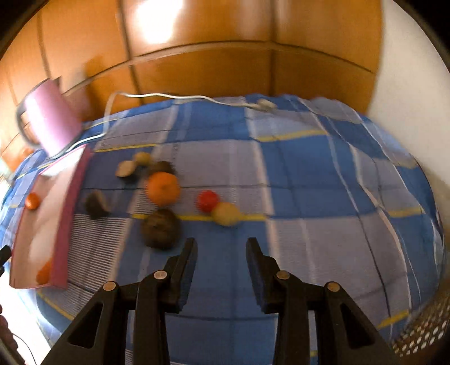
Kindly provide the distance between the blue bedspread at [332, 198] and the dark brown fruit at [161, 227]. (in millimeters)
approximately 214 mm

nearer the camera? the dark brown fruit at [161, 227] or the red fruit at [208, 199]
the dark brown fruit

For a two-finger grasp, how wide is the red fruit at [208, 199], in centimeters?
approximately 2.2 cm

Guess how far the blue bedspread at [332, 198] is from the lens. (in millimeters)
approximately 201 mm

